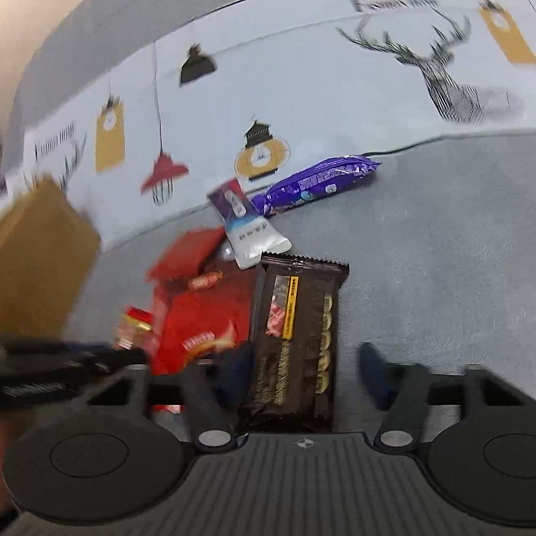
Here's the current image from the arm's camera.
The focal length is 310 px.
<question>the depth at the dark brown chocolate bar? Spell it out.</question>
<answer>fourteen centimetres</answer>
<question>How long is it, the purple packet? Spell it out.</question>
<answer>twelve centimetres</answer>
<question>dist the purple packet near (x=321, y=179) to the dark brown chocolate bar near (x=301, y=338)? Spell it out.</question>
<answer>sixteen centimetres</answer>
